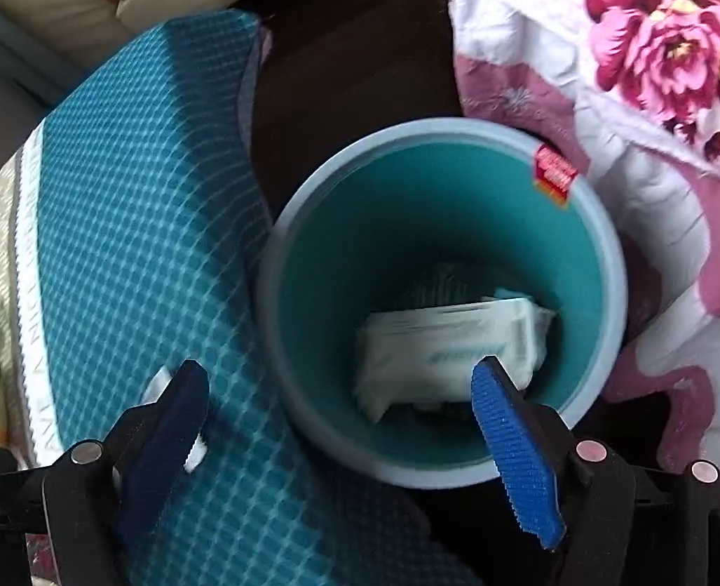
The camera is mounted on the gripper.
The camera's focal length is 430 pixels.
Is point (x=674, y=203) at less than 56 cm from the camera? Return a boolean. true
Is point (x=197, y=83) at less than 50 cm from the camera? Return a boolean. true
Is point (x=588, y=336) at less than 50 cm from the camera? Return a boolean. true
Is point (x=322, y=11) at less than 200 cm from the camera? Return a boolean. true
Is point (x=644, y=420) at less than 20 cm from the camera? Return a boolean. false
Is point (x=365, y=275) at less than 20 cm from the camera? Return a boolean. false
